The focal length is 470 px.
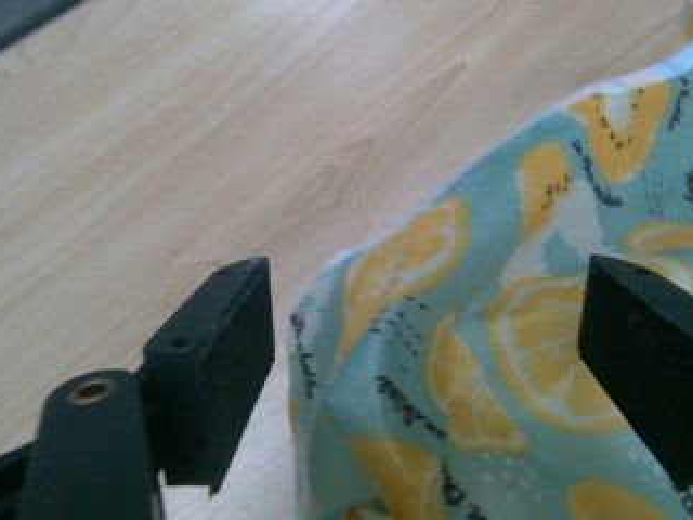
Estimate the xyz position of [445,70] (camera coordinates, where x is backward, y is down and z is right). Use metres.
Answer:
(-0.258, -0.106, 0.055)

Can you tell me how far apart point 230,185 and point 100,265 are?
7.2 centimetres

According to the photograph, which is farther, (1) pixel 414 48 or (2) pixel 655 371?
(1) pixel 414 48

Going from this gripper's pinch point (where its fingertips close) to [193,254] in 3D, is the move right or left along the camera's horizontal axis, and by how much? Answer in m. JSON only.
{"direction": "left", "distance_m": 0.090}

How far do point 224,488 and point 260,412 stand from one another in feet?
0.11

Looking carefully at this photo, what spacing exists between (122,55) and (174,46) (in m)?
0.03

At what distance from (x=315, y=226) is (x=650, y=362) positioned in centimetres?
17.3

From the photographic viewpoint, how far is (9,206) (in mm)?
246

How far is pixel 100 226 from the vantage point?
9.43 inches

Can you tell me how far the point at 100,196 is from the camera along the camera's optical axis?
24.5 cm

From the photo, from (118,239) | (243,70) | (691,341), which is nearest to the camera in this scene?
(691,341)

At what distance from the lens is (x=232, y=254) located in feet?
0.75

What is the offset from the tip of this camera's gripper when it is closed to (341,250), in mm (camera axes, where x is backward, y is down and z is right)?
(-114, -12, -19)

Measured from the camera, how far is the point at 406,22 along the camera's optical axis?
0.889 feet

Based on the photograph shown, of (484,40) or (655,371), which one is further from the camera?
(484,40)

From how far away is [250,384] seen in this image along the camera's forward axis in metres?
0.09

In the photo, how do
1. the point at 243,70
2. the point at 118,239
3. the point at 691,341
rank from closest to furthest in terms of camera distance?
the point at 691,341 < the point at 118,239 < the point at 243,70

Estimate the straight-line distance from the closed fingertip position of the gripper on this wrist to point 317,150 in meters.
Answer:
0.15

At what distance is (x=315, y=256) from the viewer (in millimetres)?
227

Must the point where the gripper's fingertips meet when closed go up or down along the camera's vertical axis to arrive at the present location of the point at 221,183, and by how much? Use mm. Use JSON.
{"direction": "up", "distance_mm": 47}

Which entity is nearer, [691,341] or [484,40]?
[691,341]

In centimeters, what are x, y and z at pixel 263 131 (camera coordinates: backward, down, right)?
(-25.2, -6.8, -4.4)

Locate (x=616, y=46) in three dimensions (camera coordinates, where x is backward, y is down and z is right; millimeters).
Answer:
(-257, -122, 154)

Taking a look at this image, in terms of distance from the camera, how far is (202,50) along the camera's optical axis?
272 mm

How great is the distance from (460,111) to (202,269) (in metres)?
0.16

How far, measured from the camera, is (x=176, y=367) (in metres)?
0.07

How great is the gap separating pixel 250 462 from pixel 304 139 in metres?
0.16
